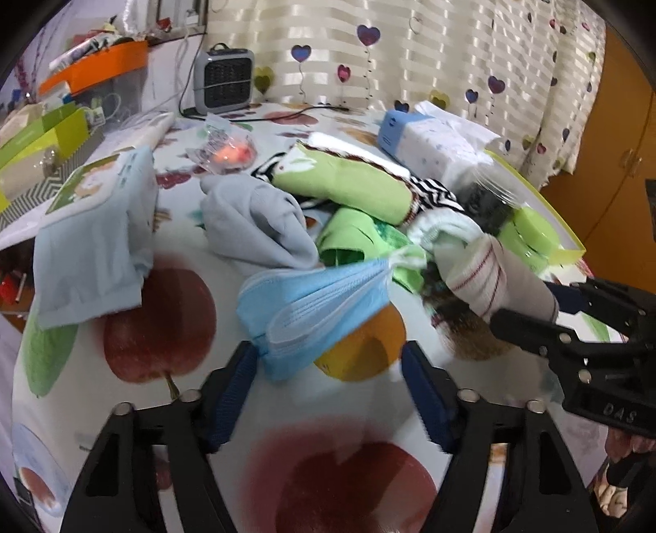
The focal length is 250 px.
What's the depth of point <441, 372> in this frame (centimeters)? 8.6 centimeters.
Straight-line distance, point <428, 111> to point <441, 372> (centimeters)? 35.1 centimeters.
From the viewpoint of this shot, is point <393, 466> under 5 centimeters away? Nope.
